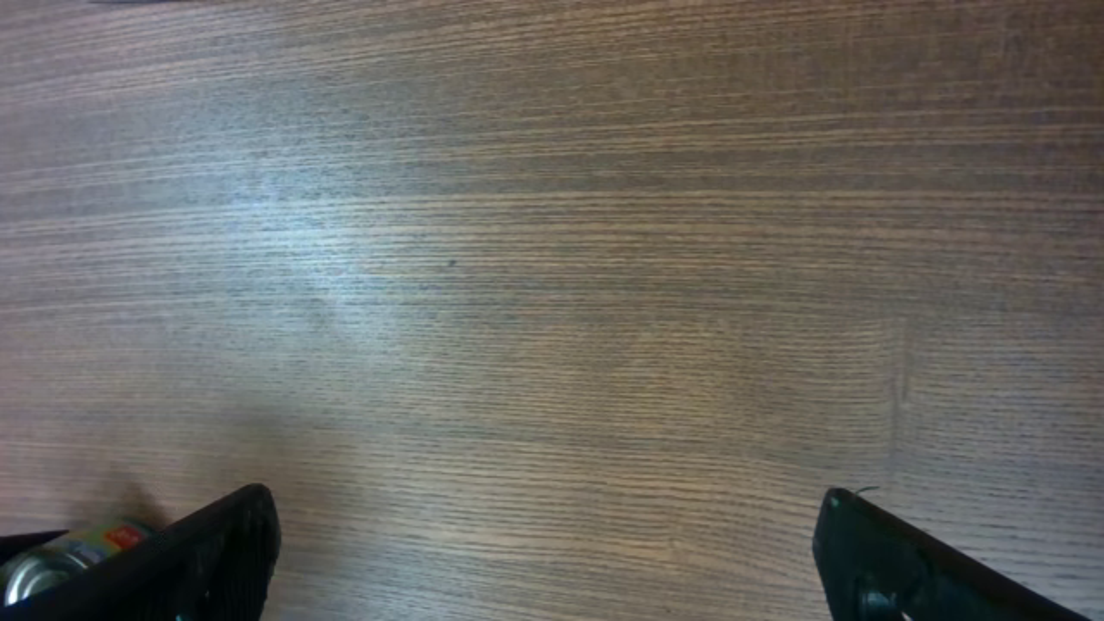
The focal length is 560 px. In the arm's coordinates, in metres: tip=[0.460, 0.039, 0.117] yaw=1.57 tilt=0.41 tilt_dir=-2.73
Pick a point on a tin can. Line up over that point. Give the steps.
Tin can: at (66, 554)
Where the gripper would land: (604, 382)
Error right in the image: about -0.232 m
Error up in the image: about -0.081 m
Image right, in the arm's axes = (cos(yaw), sin(yaw)) = (cos(1.57), sin(1.57)) = (0.001, 1.000)
Image up, in the arm's axes = (-sin(yaw), cos(yaw)) = (-1.000, 0.001)
Move = error right * image right + error up * image up = -0.232 * (0.001, 1.000) + (-0.081) * (-1.000, 0.001) = (0.081, -0.232) m
New position = tip + move = (0.460, 0.039) + (0.081, -0.232) = (0.541, -0.193) m
Distance to move = sqrt(0.081^2 + (-0.232)^2) = 0.246 m
Lined up to begin with (within 0.02 m)? 0.246 >= 0.02, so no
